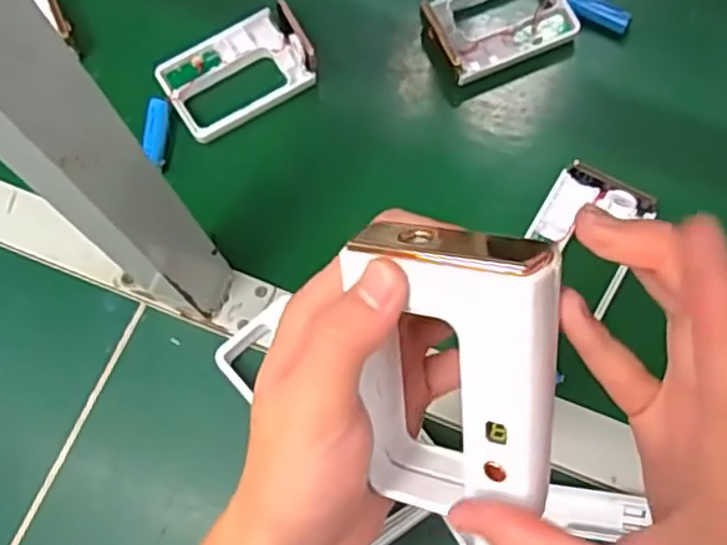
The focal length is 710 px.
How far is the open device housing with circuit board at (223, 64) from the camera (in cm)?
49.6
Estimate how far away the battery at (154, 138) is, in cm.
48.6
